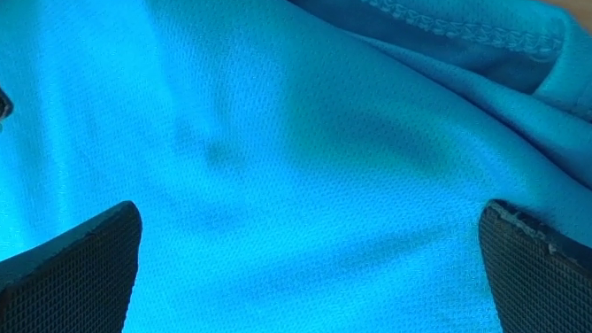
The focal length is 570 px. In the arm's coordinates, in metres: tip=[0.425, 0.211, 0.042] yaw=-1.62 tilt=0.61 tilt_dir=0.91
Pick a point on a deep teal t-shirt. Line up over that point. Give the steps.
Deep teal t-shirt: at (309, 119)
Where the gripper would land: (321, 197)
Offset right in the image ≈ -0.005 m
Offset up in the image ≈ 0.022 m
Image right, in the arm's axes = (cos(yaw), sin(yaw)) = (cos(-1.62), sin(-1.62)) = (-0.049, -0.999)
Image up, in the arm's axes = (-sin(yaw), cos(yaw)) = (0.999, -0.049)
Move = offset right × image right + offset up × image up = -0.005 × (-0.049, -0.999) + 0.022 × (0.999, -0.049) = (0.022, 0.004) m
New position = tip + move = (0.425, 0.211) + (0.022, 0.004) = (0.447, 0.215) m
Distance to move = √(0.022² + 0.004²) = 0.022 m
Lined up to begin with (within 0.02 m)? 0.022 ≥ 0.02, so no
